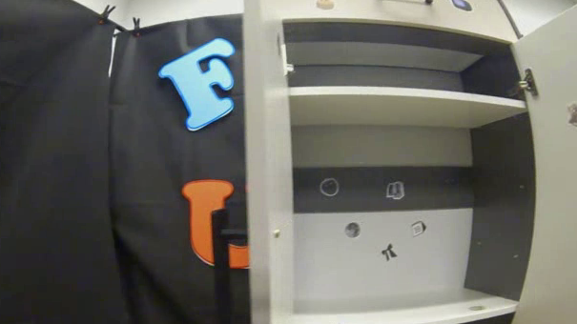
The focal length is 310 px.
* **est. distance the grey double-door shoe cabinet @ (x=394, y=107) to the point at (x=81, y=32):** 95.5cm
* **the grey double-door shoe cabinet @ (x=394, y=107) range from camera:** 52.1cm
* **the point at (x=61, y=151) depth from viewpoint:** 68.4cm
